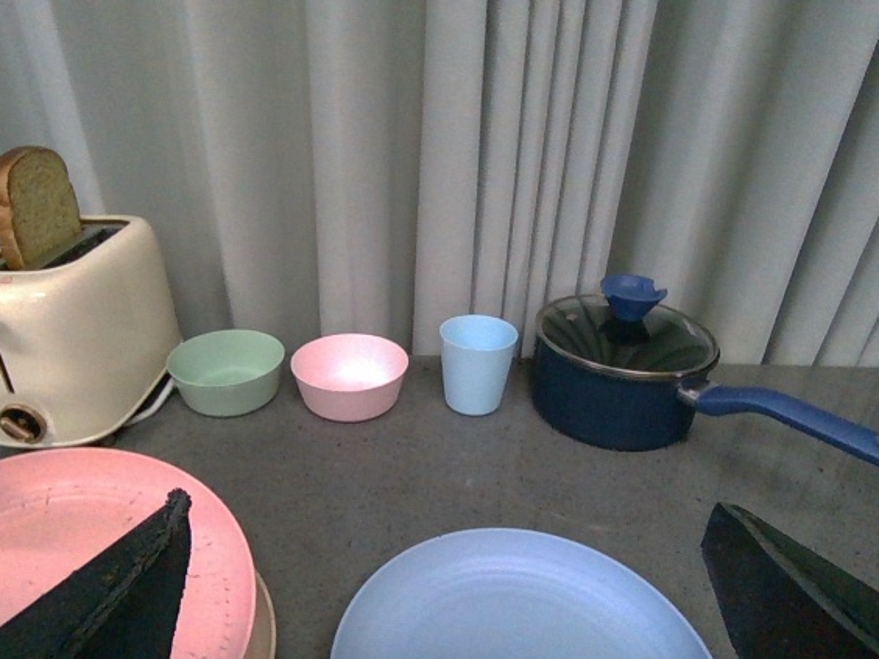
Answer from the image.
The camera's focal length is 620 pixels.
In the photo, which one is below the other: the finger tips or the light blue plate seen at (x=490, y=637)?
In the photo, the light blue plate seen at (x=490, y=637) is below the finger tips.

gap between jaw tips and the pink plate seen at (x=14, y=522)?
Looks like 0.406 meters.

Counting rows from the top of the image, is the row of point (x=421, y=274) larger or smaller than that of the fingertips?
The row number is smaller for point (x=421, y=274).

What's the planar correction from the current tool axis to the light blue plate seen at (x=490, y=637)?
It needs 0.054 meters right and 0.270 meters down.

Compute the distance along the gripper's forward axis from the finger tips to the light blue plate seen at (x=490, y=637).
I'd say 0.184 meters.

